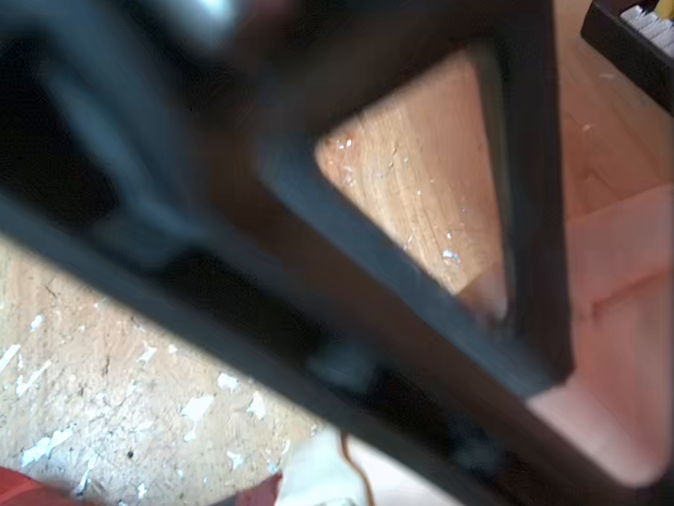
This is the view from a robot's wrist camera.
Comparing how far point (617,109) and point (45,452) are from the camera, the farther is point (617,109).
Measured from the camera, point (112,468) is 0.18 metres away.
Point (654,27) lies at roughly 0.24 metres from the camera.
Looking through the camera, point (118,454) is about 0.19 metres away.
